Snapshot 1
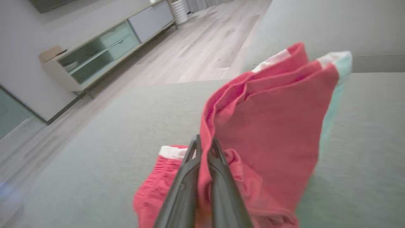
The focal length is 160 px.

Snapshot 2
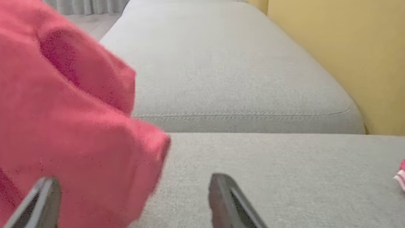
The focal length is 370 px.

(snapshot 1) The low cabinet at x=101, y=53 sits 183.7 cm from the camera.
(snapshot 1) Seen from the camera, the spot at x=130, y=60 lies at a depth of 237.4 cm.
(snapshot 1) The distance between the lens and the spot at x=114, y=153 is 33.4 cm.
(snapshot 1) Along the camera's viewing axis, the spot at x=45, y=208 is 31.8 cm out.
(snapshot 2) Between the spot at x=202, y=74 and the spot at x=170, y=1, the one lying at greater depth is the spot at x=170, y=1.
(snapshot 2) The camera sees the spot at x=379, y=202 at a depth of 34.1 cm.
